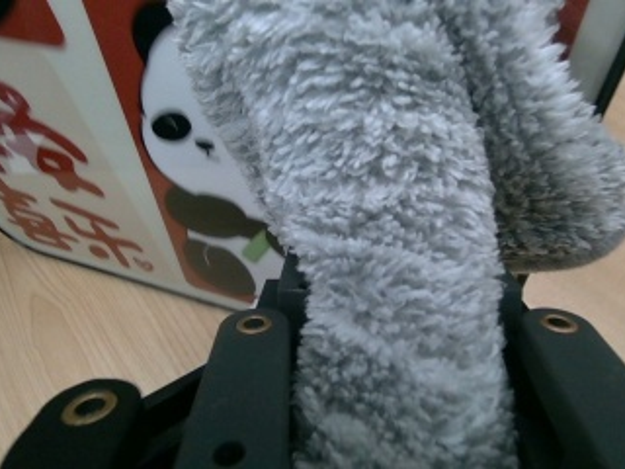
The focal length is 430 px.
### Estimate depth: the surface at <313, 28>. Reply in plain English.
Roughly 2.6in.

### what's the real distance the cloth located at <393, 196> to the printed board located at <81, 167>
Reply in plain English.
roughly 6.7in

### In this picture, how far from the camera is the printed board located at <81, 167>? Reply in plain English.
Approximately 7.5in.

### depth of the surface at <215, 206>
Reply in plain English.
It's 7.0in away.

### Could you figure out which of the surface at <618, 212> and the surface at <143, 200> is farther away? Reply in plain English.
The surface at <143, 200> is deeper.

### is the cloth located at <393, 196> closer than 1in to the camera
No.

